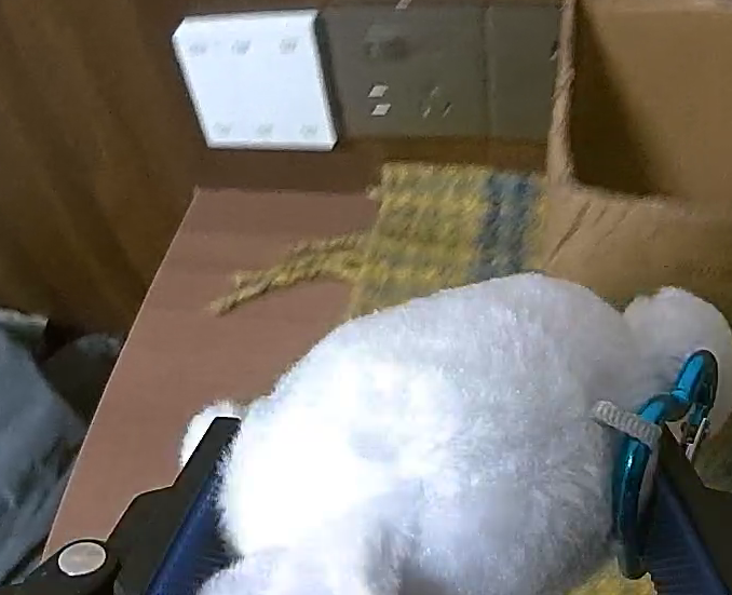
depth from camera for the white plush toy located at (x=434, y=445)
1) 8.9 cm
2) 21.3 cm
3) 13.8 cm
1) 8.9 cm

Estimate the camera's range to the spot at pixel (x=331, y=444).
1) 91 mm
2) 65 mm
1) 91 mm

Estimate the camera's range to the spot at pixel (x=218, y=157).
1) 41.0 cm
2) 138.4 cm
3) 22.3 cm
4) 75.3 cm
1) 41.0 cm

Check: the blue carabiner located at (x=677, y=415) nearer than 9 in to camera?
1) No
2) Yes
2) Yes

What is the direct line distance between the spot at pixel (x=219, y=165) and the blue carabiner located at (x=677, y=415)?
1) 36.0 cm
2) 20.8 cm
1) 36.0 cm

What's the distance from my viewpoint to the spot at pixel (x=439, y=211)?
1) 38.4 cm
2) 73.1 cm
1) 38.4 cm

